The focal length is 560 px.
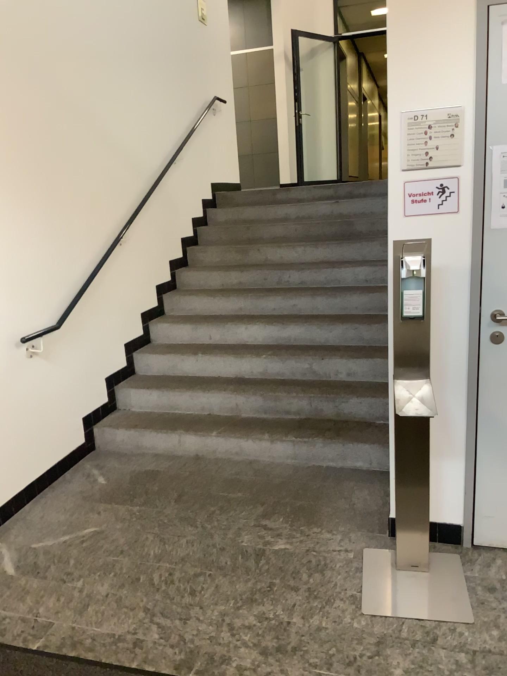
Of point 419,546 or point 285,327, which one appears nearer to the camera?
point 419,546

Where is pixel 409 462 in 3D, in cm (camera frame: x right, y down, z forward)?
(62, 52, 224)

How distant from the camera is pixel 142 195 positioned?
4.34 meters

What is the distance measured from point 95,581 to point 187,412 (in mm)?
1421

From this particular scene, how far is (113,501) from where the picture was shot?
9.77ft

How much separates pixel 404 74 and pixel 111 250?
2.36 metres

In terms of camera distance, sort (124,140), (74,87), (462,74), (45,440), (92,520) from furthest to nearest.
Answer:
(124,140)
(74,87)
(45,440)
(92,520)
(462,74)

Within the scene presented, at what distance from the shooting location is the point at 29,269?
3033mm

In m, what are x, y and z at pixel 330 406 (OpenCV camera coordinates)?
(0.48, 0.47, 3.48)

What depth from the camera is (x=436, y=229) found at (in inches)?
85.5

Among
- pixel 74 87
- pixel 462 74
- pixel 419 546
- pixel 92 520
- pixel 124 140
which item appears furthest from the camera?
pixel 124 140

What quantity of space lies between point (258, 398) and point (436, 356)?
1.66 m

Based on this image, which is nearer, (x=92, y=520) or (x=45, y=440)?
(x=92, y=520)

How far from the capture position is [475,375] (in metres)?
2.28

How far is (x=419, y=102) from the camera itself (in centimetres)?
208

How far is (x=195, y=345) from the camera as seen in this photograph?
13.6 feet

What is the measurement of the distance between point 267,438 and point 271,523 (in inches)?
30.7

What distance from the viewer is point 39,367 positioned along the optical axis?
123 inches

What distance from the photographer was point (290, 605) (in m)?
2.15

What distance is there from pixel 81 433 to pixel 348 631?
2.11 metres

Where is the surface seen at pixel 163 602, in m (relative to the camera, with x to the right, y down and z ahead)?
(-0.35, 1.06, 2.21)

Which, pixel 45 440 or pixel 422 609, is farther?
pixel 45 440

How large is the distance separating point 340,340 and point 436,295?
5.64ft
